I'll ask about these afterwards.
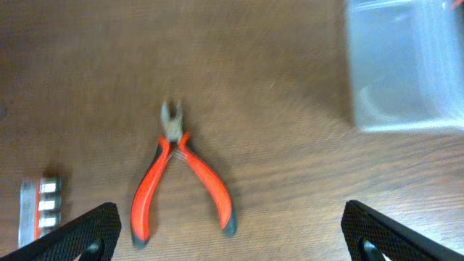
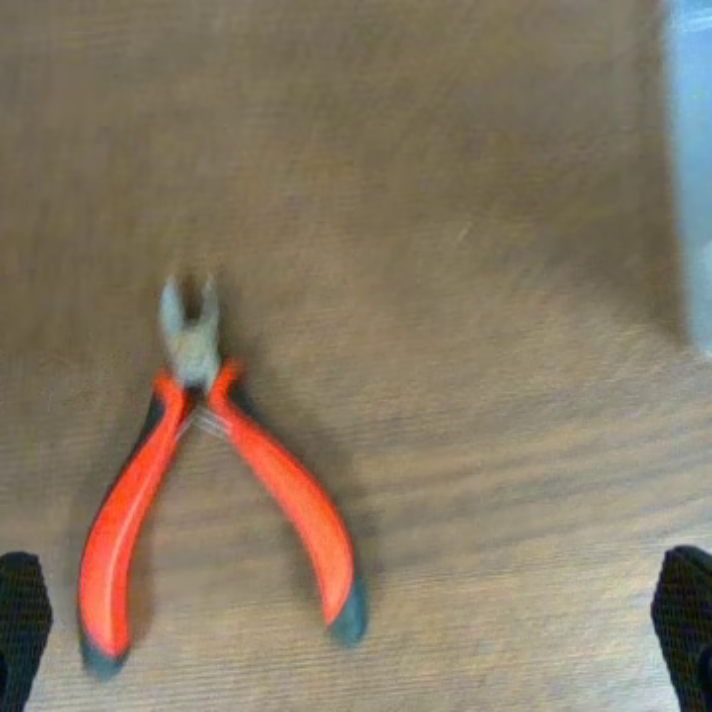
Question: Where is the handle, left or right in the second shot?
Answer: Left.

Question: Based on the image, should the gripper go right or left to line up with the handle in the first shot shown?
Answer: Left.

